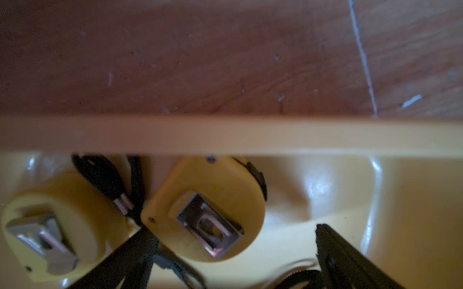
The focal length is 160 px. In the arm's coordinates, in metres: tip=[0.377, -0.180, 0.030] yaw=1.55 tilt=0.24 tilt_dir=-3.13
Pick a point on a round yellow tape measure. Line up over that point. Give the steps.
Round yellow tape measure: pixel (241, 201)
Spot straight below the gripper: (232, 232)
Gap right in the picture ≈ 0.005 m
Gap up in the picture ≈ 0.025 m
Picture right, in the arm's axes = (cos(yaw), sin(yaw)) = (cos(1.55), sin(1.55)) = (0.021, 1.000)
Picture up, in the arm's axes = (-sin(yaw), cos(yaw)) = (-1.000, 0.021)
Move = gap right × picture right + gap up × picture up = 0.005 × (0.021, 1.000) + 0.025 × (-1.000, 0.021) = (-0.025, 0.006) m
Goal = tip + move = (0.377, -0.180) + (-0.025, 0.006) = (0.352, -0.174) m
Length of the move = √((-0.025)² + 0.006²) = 0.026 m
Lined up before the move (within 0.02 m)? 0.026 ≥ 0.02, so no
